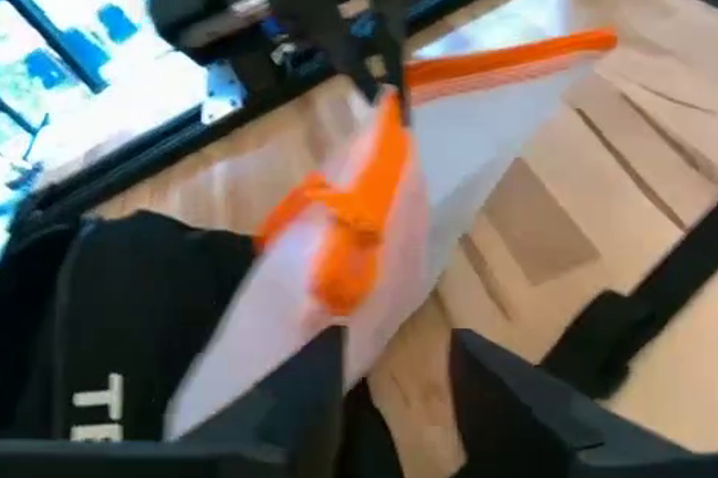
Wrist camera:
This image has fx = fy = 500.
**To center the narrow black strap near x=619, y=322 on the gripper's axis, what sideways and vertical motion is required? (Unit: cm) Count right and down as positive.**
(+13.0, +6.2)

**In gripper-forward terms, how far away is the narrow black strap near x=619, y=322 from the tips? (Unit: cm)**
13.8

